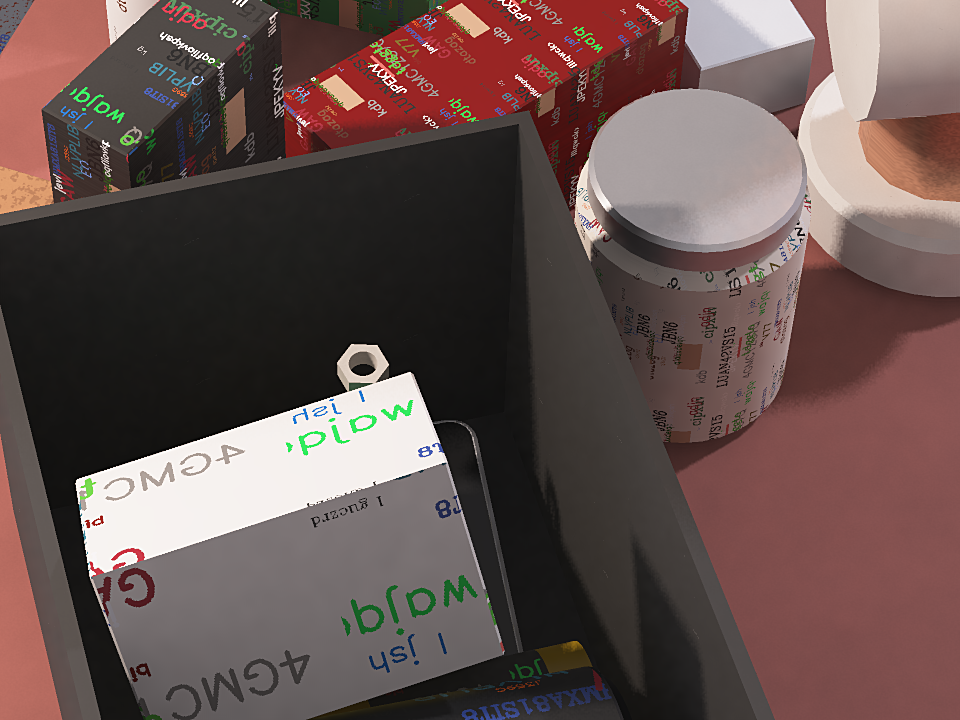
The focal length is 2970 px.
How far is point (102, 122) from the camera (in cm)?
102.4
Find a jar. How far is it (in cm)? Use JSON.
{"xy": [698, 252], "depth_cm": 107.6}
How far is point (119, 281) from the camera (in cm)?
104.6
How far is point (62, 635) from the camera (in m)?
0.91
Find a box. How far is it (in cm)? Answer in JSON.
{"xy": [289, 562], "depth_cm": 90.8}
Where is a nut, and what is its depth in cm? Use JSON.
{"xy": [362, 356], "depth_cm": 106.4}
